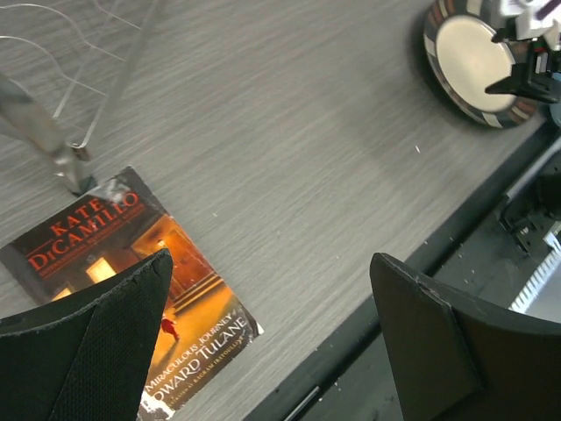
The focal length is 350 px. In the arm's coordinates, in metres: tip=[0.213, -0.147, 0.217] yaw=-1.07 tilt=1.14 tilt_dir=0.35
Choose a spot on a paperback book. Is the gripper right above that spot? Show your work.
Paperback book: at (123, 254)
Where the gripper would land: (215, 277)
Offset right in the picture ~ -0.081 m
Offset up in the picture ~ 0.018 m
Picture right, in the arm's axes = (cos(yaw), sin(yaw)) = (cos(-1.07), sin(-1.07)) = (0.480, -0.877)
Picture up, in the arm's axes = (-sin(yaw), cos(yaw)) = (0.877, 0.480)
Move = offset right * picture right + offset up * picture up = -0.081 * (0.480, -0.877) + 0.018 * (0.877, 0.480) = (-0.023, 0.080) m
Target = tip + move = (0.213, -0.147) + (-0.023, 0.080) = (0.190, -0.067) m
Distance to move = sqrt((-0.023)**2 + 0.080**2) = 0.083 m
Lined up (within 0.02 m)? 0.083 >= 0.02, so no
